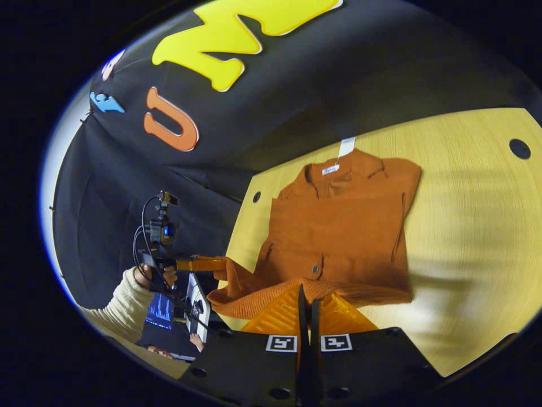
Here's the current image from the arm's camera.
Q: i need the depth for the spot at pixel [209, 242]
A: about 124.7 cm
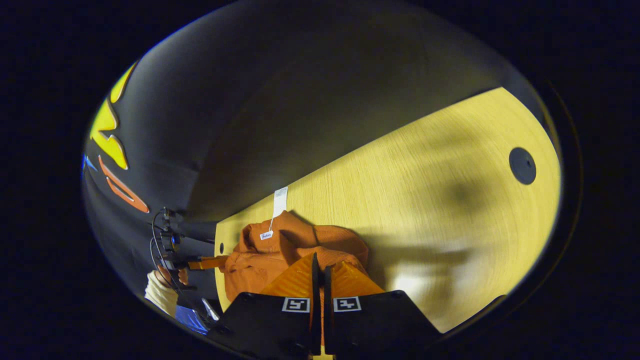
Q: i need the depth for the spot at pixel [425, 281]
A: about 12.7 cm
